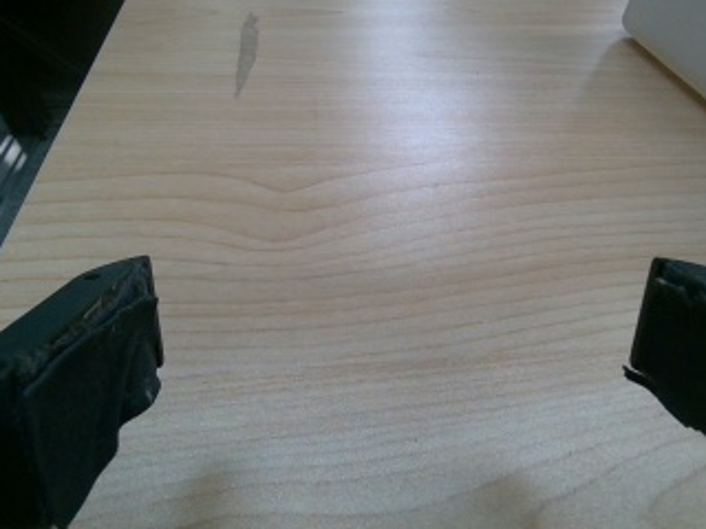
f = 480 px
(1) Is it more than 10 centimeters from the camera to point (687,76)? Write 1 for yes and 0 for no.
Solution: 1
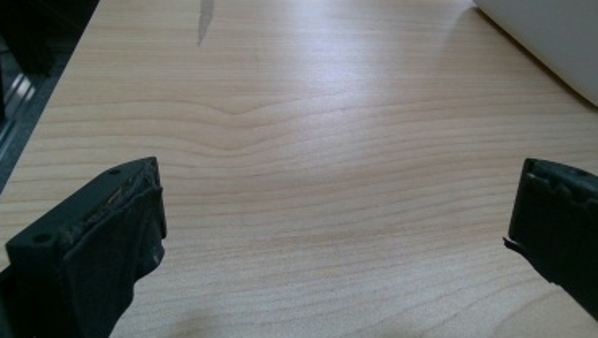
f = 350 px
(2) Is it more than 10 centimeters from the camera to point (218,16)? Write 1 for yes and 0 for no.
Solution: 1
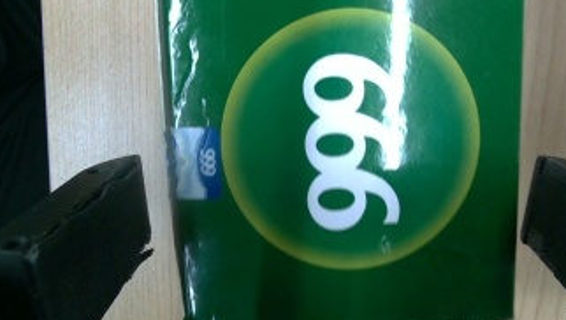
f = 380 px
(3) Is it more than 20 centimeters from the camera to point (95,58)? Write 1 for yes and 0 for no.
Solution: 0
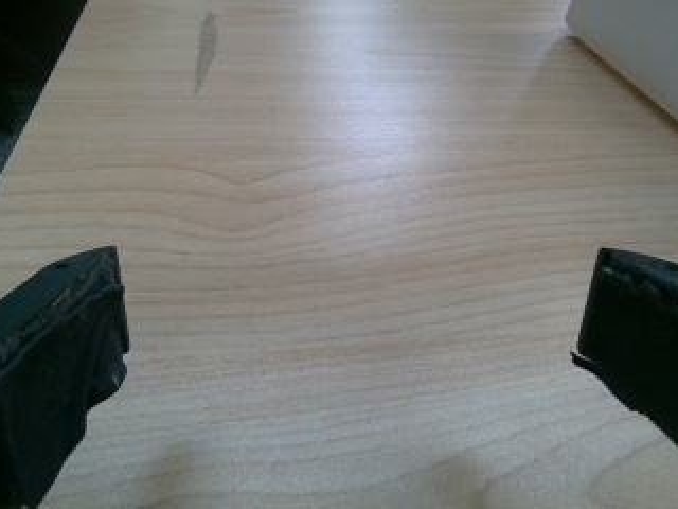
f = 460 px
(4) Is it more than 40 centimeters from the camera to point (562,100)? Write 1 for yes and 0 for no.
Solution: 0
